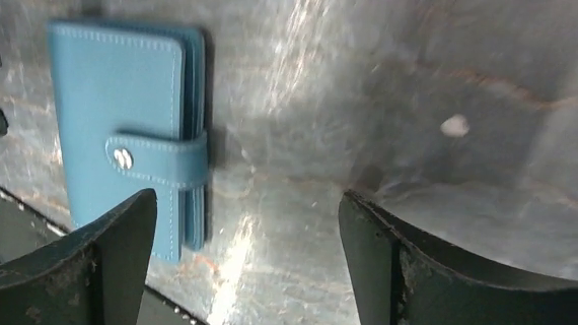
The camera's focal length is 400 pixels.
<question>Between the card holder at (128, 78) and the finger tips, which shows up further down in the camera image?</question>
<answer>The finger tips</answer>
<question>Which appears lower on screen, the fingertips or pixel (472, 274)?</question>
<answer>Pixel (472, 274)</answer>
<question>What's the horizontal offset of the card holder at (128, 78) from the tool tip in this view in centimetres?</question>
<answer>Left: 4.7 cm</answer>
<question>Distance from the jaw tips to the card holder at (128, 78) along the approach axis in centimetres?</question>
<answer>4.4 cm</answer>
